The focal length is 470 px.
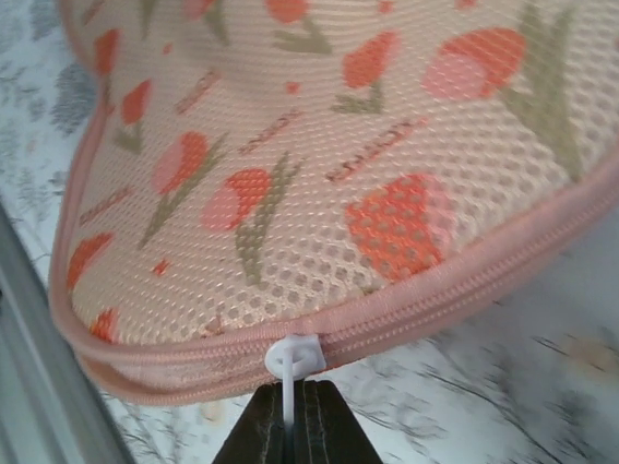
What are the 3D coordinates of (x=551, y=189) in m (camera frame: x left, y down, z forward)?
(-0.043, -0.008, 0.086)

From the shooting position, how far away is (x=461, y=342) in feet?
0.481

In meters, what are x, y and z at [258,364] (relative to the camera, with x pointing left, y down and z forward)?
(0.010, 0.025, 0.087)

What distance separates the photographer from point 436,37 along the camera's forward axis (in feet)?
0.372

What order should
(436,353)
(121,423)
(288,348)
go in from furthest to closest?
(121,423) → (436,353) → (288,348)

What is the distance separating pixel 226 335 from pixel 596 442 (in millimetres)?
105

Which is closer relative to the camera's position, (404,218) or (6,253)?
(404,218)

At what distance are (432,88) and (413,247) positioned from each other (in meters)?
0.042

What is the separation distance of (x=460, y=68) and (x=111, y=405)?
201 millimetres

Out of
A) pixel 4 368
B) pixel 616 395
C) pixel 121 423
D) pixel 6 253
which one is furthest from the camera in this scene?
pixel 6 253

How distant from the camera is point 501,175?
8.8cm

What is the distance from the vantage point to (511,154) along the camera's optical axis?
90 millimetres

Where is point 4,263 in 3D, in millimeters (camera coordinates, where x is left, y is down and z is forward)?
(187, 19, 278)

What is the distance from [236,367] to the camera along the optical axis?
0.293 ft

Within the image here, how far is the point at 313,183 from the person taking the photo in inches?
4.05

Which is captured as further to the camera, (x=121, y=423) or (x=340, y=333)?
(x=121, y=423)

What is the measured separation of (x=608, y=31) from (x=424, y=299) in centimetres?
6.5

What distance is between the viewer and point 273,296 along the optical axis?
87 millimetres

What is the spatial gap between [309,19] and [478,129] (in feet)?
0.245

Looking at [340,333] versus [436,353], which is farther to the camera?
[436,353]

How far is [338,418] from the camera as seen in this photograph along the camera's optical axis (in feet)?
0.243

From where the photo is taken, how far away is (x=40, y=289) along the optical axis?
260 mm

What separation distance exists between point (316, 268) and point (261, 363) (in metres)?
0.021
